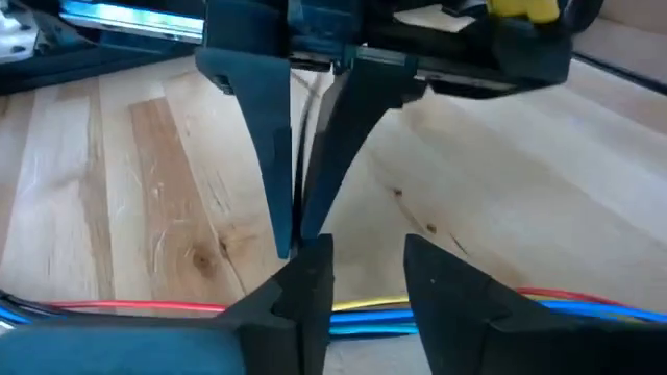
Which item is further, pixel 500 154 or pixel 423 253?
pixel 500 154

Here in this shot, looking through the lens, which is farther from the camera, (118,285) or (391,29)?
(118,285)

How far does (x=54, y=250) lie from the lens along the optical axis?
0.503 feet

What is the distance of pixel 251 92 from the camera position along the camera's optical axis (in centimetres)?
11.1

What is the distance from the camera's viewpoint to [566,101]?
0.785 feet

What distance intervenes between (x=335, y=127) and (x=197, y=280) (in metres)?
0.086

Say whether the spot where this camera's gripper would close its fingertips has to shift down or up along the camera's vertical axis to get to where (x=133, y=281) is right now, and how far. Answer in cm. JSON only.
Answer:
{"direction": "down", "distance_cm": 2.0}

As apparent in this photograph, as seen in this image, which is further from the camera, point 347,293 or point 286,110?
point 347,293

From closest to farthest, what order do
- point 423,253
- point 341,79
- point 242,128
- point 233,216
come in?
1. point 423,253
2. point 341,79
3. point 233,216
4. point 242,128

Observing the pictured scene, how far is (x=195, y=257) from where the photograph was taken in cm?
15.0

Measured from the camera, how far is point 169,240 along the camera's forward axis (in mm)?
157

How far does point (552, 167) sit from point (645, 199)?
0.044 meters

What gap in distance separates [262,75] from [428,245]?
0.239 ft

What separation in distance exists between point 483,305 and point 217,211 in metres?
0.138

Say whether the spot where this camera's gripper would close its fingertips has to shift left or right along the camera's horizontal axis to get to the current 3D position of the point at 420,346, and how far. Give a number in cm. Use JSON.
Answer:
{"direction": "right", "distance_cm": 2.0}

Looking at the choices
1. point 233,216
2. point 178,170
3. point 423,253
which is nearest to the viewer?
point 423,253

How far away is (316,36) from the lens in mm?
111

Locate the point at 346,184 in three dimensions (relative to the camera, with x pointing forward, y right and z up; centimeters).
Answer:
(18.2, 0.6, 0.3)

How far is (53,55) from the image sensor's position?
0.253 metres

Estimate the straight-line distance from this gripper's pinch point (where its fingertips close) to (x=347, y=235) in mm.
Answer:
48

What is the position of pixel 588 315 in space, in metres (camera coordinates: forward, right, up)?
(0.128, 0.097, -0.048)

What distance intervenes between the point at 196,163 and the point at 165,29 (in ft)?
0.305

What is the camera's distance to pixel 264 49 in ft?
0.339

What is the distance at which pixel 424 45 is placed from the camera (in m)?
0.119

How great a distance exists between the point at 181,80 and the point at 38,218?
0.478 ft

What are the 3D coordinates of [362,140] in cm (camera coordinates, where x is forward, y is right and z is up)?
(12.3, 1.0, 1.8)

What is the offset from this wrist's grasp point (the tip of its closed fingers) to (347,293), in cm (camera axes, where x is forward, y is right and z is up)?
(2.7, -0.5, -2.3)
